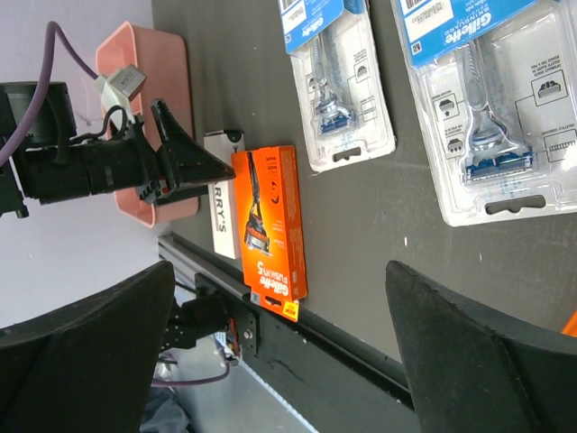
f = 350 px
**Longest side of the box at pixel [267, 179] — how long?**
Roughly 20.2 cm

